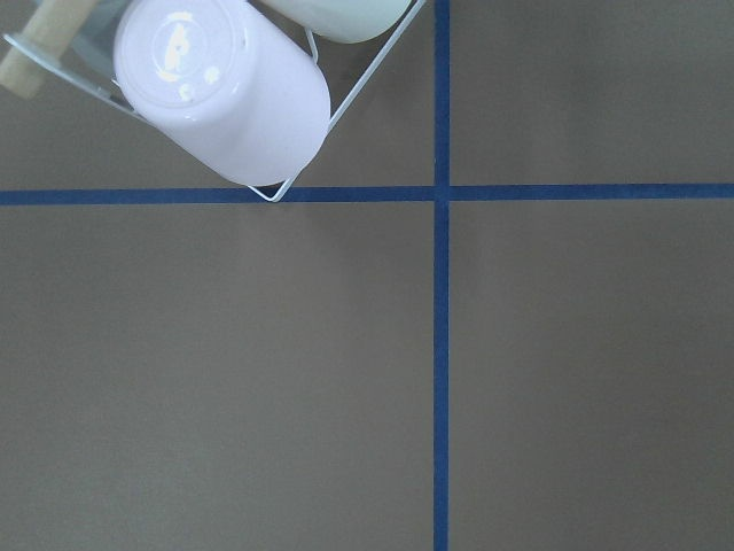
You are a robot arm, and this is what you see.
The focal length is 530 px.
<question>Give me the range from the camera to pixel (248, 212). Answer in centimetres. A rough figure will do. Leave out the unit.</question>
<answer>36</answer>
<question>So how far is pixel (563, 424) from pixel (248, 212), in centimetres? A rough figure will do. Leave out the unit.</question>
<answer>26</answer>
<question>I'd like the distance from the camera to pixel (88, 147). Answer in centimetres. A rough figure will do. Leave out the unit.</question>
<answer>36</answer>
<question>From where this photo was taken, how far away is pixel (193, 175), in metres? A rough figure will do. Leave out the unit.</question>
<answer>0.36</answer>
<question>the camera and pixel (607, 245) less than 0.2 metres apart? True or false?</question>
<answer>False.</answer>
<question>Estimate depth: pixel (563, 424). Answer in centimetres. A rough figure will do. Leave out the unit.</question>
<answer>36</answer>
